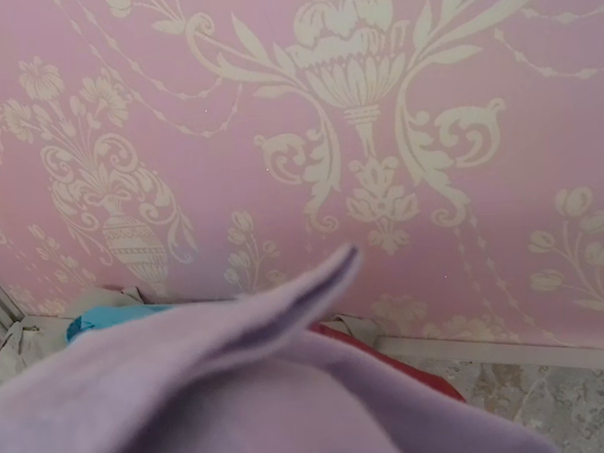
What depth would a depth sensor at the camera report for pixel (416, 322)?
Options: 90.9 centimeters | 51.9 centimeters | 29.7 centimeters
51.9 centimeters
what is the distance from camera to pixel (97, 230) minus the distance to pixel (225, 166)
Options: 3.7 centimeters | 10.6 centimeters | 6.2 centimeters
10.6 centimeters
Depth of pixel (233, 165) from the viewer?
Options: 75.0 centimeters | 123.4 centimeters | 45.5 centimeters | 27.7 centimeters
45.5 centimeters
